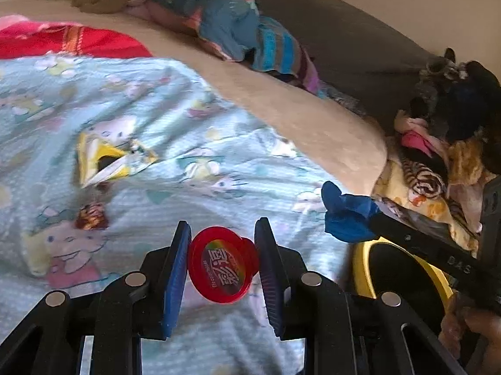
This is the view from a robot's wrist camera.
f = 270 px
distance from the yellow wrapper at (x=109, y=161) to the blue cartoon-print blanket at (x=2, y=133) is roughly 151 mm
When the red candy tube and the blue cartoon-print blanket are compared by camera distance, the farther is the blue cartoon-print blanket.
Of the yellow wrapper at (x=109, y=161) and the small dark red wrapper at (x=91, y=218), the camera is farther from the yellow wrapper.
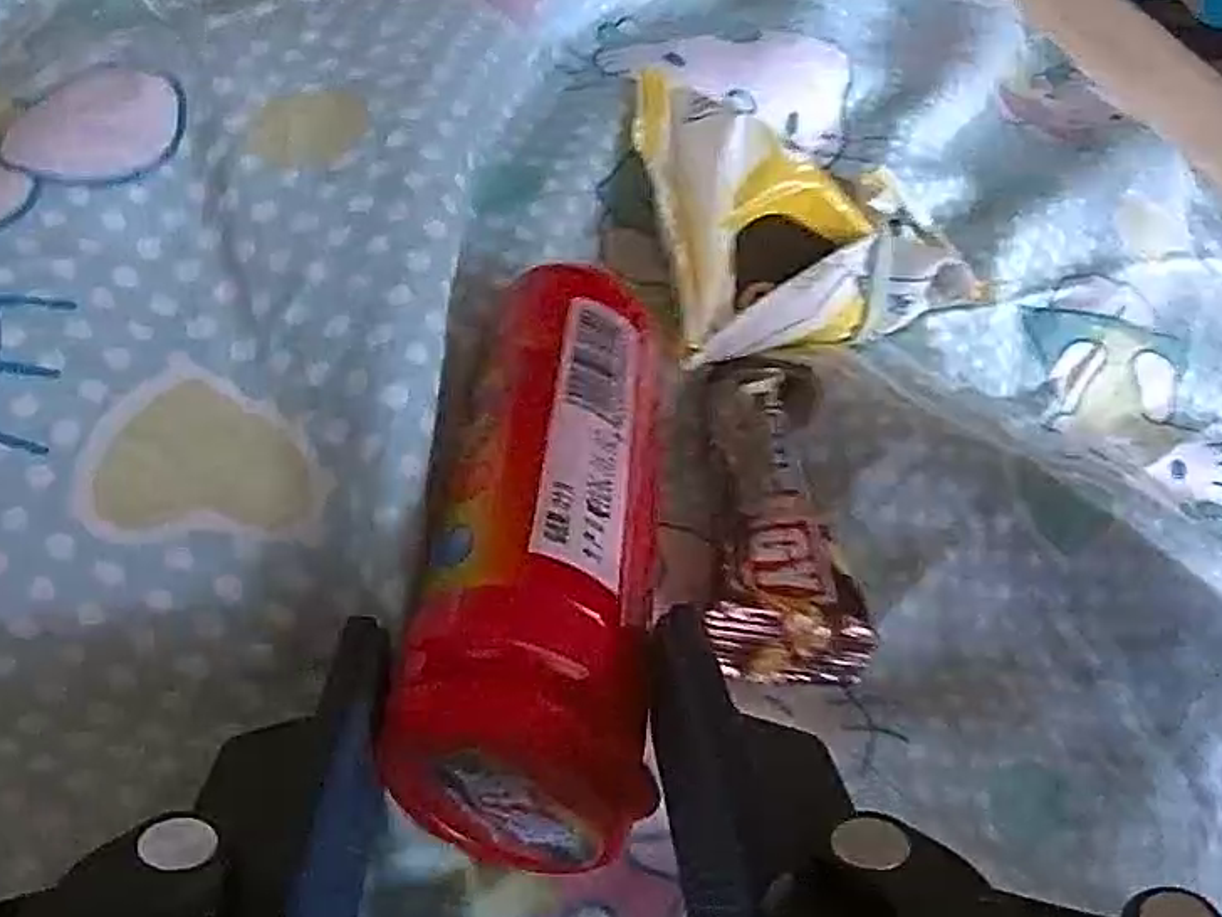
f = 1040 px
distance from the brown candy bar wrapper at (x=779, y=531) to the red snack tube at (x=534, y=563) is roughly 68 mm
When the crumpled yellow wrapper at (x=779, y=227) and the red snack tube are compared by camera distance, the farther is the crumpled yellow wrapper.
